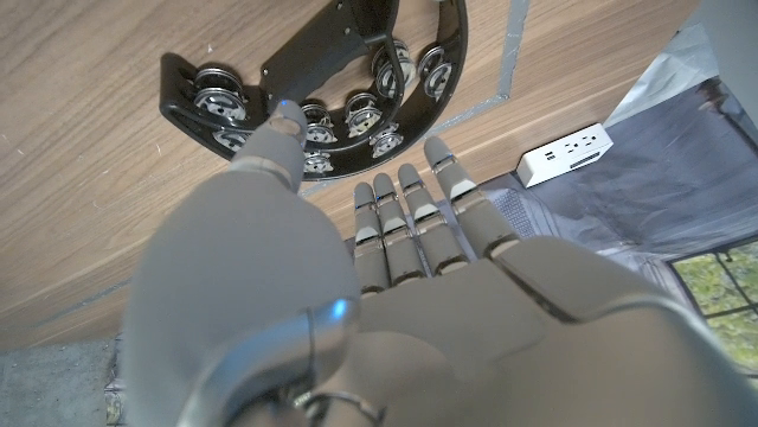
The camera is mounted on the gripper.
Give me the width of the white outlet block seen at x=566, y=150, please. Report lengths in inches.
Around 2.6 in.

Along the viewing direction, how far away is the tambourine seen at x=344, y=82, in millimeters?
Around 255 mm.

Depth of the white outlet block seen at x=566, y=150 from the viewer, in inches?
Around 19.5 in.

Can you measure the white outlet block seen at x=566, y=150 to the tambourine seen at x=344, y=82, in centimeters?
Around 45.9 cm.

